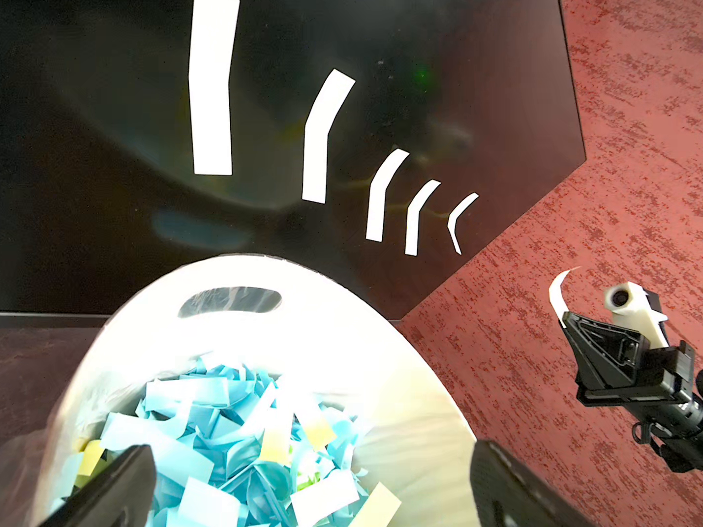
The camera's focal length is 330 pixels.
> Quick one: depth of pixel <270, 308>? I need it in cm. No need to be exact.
around 27 centimeters
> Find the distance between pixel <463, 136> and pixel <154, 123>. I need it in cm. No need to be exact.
around 25 centimeters
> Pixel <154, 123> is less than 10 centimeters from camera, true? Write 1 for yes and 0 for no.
0
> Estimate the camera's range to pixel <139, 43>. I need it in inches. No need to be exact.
around 5 inches
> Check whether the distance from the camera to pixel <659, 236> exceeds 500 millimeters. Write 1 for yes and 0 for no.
1
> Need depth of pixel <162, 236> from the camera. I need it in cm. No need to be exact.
around 21 centimeters
